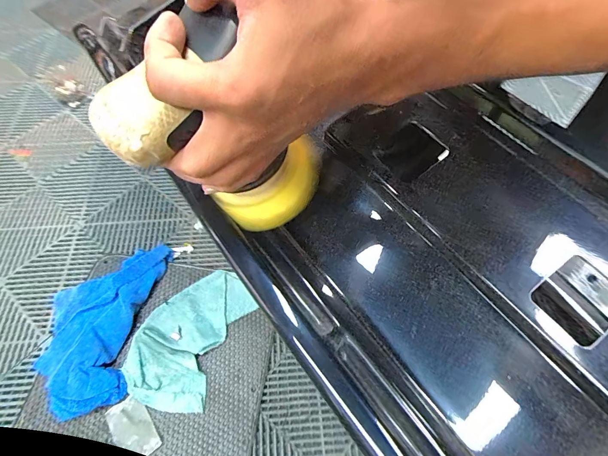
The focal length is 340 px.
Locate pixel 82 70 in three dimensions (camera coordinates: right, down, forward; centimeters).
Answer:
(-68.8, -48.8, 104.1)

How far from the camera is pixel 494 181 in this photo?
1.183ft

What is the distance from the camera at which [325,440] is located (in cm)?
62.9

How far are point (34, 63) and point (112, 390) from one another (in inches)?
43.99

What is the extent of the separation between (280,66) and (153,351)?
0.655 meters

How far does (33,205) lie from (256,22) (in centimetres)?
96.7

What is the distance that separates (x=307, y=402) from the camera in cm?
66.2

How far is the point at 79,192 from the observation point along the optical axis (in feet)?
2.887

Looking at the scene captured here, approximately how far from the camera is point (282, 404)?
660mm

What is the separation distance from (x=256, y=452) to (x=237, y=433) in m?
0.048

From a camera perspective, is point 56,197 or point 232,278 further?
point 56,197

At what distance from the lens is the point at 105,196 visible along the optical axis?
0.876 metres

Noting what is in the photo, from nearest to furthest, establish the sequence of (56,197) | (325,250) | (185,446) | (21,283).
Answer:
(325,250), (185,446), (21,283), (56,197)

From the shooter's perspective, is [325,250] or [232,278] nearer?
[325,250]

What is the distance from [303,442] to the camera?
628 millimetres

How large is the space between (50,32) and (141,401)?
138.1 centimetres

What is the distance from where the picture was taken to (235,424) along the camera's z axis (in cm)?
63.7

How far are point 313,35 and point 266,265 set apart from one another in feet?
0.591

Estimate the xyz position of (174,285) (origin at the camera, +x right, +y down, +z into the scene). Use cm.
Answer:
(-29.4, 13.0, 76.0)

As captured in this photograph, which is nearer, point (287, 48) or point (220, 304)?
point (287, 48)

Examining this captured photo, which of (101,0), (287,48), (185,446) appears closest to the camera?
(287,48)

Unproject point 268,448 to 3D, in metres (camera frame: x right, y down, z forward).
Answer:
(-0.066, 0.410, 0.622)

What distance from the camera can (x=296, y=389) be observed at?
673 mm
